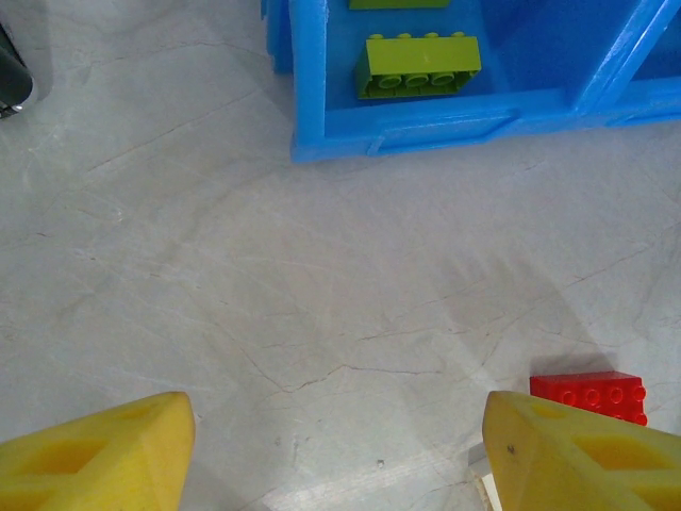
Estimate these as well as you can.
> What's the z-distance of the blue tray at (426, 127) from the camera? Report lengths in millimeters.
204
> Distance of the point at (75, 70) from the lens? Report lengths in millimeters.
223
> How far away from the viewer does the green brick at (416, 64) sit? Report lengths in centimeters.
22.4
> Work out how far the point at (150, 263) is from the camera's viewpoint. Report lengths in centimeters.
22.4
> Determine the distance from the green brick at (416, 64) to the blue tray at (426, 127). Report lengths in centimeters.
4.5
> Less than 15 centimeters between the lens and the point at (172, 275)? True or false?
False
